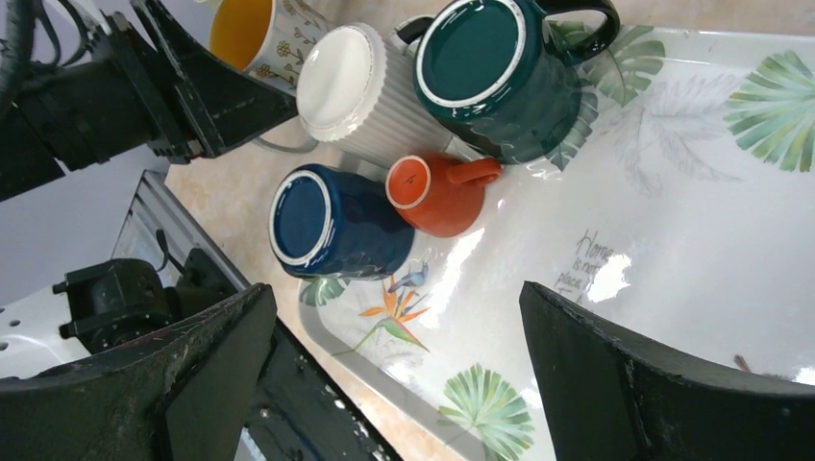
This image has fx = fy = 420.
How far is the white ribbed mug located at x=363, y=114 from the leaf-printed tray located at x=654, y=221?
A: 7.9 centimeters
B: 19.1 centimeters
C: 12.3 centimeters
B
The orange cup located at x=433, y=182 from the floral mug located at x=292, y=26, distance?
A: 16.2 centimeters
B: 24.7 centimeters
A
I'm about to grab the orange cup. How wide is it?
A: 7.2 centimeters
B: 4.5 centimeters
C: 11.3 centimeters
A
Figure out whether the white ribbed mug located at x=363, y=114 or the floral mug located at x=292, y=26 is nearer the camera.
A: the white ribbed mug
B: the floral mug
A
